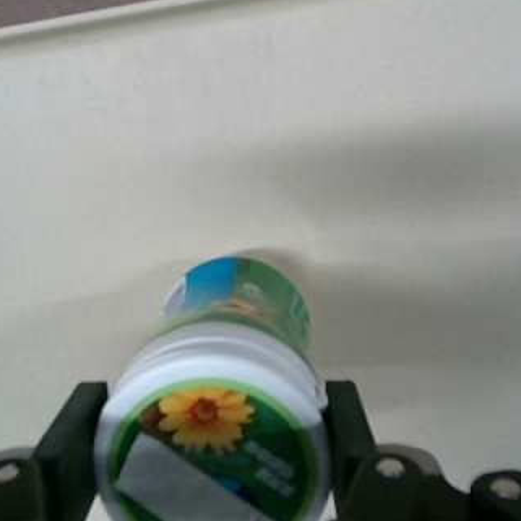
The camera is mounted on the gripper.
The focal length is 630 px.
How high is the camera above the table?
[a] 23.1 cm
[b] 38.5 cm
a
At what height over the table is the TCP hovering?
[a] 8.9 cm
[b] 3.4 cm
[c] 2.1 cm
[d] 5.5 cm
a
